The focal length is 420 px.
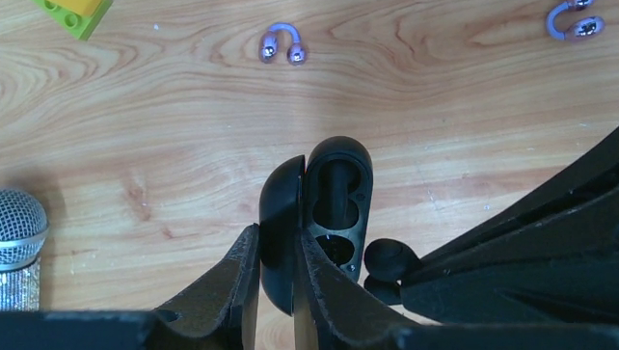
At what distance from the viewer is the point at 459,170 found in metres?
0.276

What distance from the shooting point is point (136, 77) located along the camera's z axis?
0.886 feet

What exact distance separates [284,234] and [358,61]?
0.162 metres

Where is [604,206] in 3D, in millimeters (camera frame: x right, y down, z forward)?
(61, 7, 91)

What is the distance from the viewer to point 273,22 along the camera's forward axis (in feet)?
0.856

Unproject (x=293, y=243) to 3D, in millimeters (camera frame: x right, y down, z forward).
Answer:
(-5, 23, 137)

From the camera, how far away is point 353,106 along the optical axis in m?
0.270

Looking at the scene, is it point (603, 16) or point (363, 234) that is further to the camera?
point (603, 16)

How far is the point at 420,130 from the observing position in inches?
10.70

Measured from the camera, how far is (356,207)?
0.483 ft

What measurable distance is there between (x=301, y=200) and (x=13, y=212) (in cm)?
22.2

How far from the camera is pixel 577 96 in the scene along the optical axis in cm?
26.5

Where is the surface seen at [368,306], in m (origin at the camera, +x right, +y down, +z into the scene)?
(0.011, 0.026, 0.082)

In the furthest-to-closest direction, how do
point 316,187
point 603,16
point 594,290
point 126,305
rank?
point 126,305
point 603,16
point 316,187
point 594,290

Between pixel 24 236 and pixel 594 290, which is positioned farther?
pixel 24 236

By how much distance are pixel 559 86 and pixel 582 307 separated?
20.1 centimetres

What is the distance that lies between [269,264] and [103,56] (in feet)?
0.680

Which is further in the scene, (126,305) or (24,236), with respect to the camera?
(126,305)

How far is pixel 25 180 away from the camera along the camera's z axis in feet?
0.941

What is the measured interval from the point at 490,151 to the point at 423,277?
0.166 metres

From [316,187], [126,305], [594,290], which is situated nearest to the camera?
[594,290]

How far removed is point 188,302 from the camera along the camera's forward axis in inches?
3.17

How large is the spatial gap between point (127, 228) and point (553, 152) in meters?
0.290
